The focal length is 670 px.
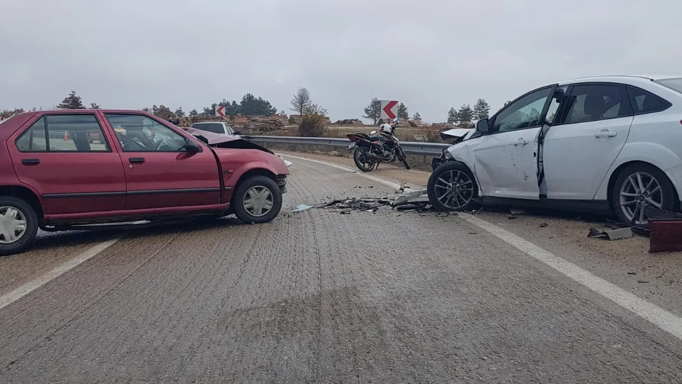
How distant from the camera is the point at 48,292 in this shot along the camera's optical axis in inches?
220

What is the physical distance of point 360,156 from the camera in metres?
18.0

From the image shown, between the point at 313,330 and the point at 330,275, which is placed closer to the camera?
the point at 313,330

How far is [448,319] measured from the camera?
440 centimetres

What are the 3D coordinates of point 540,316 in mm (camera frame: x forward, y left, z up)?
(4366, -1296, -806)

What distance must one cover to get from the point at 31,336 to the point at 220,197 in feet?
13.9

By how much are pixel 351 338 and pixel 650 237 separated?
3.26 m

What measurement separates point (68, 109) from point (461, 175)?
510 cm

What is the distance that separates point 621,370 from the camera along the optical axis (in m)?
3.46

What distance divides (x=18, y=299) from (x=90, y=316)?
3.21 ft

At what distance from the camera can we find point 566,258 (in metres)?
5.97

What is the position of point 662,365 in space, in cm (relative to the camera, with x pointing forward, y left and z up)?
(350, -167, -90)

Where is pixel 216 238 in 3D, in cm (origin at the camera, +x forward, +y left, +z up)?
(799, 148, -54)

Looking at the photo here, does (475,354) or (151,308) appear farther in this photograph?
(151,308)

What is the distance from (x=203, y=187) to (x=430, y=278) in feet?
12.6

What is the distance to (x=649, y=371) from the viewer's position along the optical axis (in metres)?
3.44

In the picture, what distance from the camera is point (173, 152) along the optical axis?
8247 mm

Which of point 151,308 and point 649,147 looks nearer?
point 151,308

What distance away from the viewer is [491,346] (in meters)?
3.90

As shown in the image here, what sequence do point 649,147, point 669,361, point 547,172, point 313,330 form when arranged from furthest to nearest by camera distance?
point 547,172 → point 649,147 → point 313,330 → point 669,361

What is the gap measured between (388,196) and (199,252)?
5.01 meters

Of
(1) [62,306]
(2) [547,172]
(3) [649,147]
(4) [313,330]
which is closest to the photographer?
(4) [313,330]

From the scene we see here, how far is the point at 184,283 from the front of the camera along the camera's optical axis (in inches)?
225
